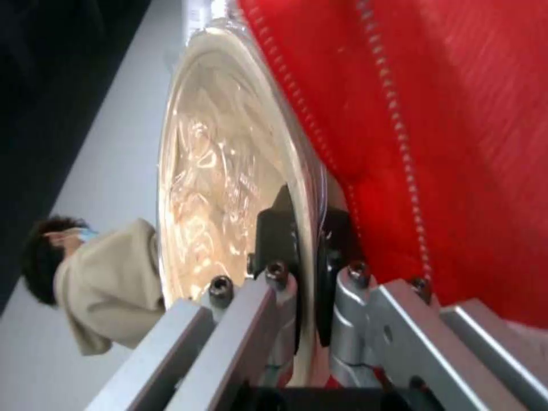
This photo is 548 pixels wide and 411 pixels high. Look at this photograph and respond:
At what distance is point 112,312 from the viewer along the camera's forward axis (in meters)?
0.772

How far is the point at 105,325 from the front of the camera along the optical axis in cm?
79.1

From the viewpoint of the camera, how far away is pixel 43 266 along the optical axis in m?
0.936

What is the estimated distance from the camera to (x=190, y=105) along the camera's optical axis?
0.193m

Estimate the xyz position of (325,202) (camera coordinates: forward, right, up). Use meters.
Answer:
(0.124, 0.023, 0.001)

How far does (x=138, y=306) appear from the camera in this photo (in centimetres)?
76.4

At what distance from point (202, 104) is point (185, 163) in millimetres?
43

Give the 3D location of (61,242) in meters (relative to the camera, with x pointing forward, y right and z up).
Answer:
(0.976, -0.756, -0.097)

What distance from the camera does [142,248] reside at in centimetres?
73.7

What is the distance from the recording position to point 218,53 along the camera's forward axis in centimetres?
15.0

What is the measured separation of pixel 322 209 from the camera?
0.397 feet
